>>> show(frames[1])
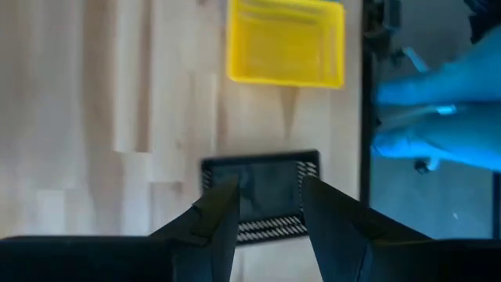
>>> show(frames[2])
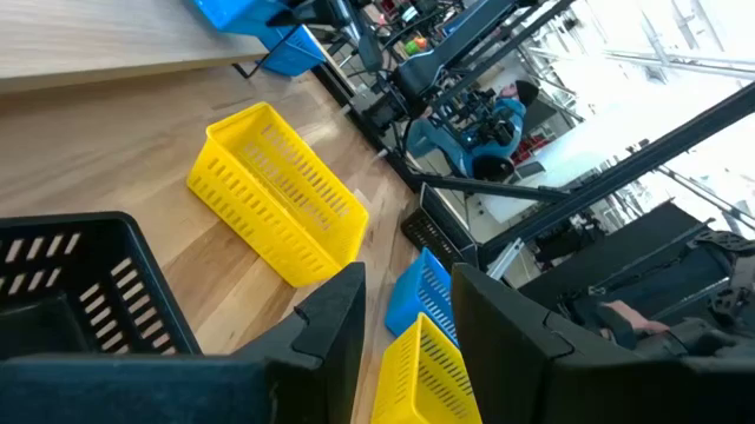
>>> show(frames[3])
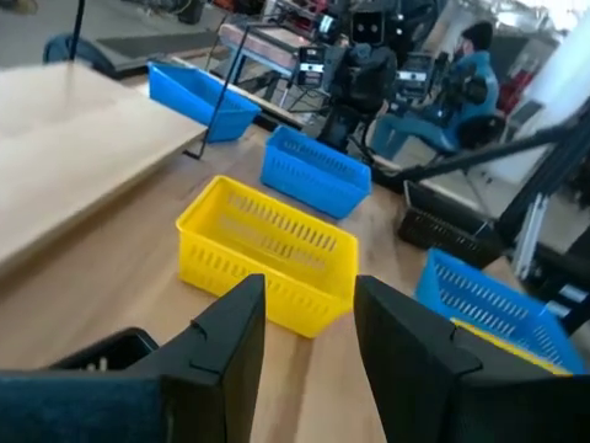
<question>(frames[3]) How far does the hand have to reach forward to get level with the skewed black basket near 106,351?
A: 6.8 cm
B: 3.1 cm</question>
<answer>A</answer>
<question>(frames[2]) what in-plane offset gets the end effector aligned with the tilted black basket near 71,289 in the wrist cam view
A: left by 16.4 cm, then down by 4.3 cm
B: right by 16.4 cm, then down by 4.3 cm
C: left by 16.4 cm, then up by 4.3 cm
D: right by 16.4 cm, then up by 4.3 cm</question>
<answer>A</answer>
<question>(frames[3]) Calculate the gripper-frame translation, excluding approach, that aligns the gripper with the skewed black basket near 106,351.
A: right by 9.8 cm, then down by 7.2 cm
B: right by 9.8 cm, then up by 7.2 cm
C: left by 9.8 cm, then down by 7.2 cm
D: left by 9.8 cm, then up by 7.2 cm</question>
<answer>C</answer>
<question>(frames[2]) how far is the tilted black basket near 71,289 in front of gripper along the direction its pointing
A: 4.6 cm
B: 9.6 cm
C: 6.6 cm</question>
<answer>C</answer>
